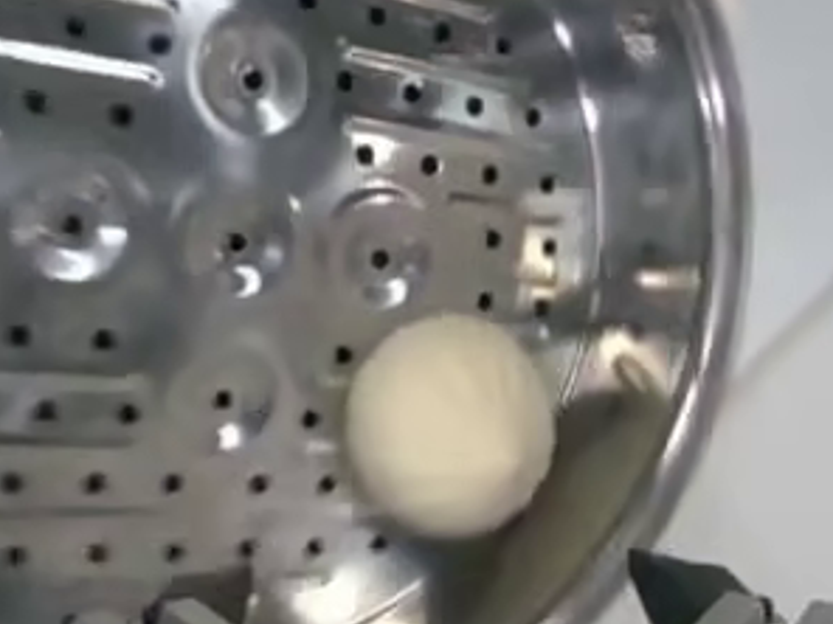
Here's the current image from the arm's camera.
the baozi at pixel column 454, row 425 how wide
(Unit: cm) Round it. About 7 cm.
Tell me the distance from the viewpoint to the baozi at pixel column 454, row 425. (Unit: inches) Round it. About 12 in.
